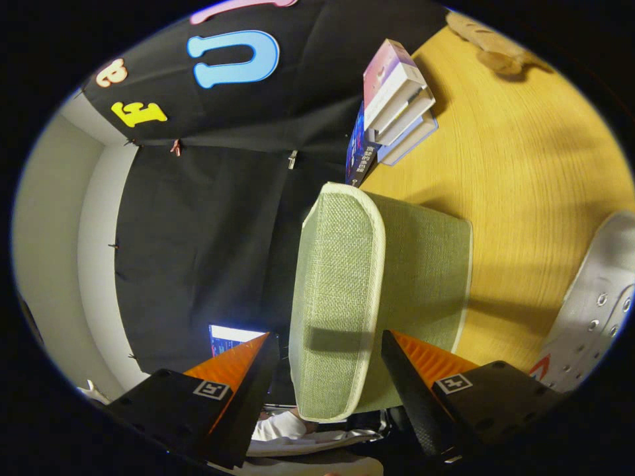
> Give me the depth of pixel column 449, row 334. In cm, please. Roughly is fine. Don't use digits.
nineteen centimetres
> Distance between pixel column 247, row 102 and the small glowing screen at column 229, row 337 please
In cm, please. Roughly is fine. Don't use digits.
one hundred nineteen centimetres
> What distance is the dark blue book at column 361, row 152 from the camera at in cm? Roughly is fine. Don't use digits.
forty-four centimetres
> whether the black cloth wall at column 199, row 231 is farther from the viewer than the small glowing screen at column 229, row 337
yes
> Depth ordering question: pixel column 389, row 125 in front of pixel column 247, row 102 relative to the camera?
yes
